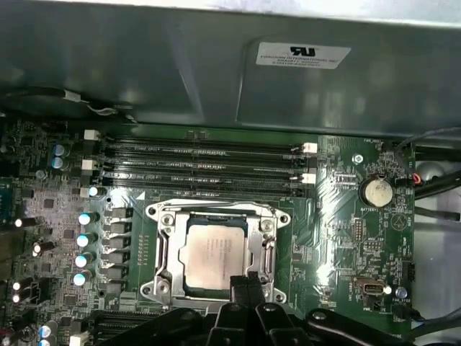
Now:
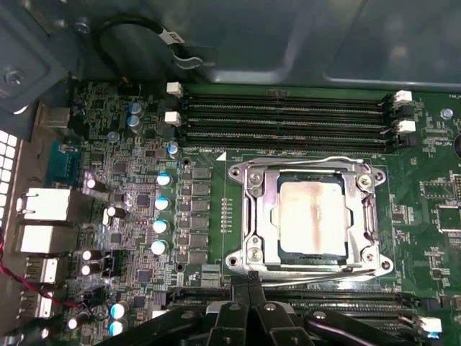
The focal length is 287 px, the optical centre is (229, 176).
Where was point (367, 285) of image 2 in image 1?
hidden
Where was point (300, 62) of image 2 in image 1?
[209, 114]
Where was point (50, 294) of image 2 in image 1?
out of view
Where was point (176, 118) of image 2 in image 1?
[92, 166]
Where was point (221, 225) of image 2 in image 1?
[138, 258]
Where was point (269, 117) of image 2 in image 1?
[186, 161]
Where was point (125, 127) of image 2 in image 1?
[51, 166]
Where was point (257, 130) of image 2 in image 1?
[174, 172]
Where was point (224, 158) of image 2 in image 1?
[143, 198]
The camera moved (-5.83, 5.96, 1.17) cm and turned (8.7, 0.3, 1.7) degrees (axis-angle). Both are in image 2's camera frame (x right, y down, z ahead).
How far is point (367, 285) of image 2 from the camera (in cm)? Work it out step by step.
In image 1: hidden, so can't triangulate
Depth by eye: about 17.1 cm
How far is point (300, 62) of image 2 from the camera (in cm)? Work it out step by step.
In image 1: (209, 114)
Lens distortion: small
Corrected for the turn = (209, 114) rotated by (-8.7, -0.3, -1.7) degrees = (207, 159)
Parallax in y = 159 - 62 = 97 px
Pixels from centre = 159 - 176 = -17 px
Depth = (focal length * move down - pixels from centre * move ahead) / parallax = (287 * 5.96 - (-17) * 1.17) / 97 = (1710.52 - (-19.89)) / 97 = 1730.41 / 97 = 17.8 cm
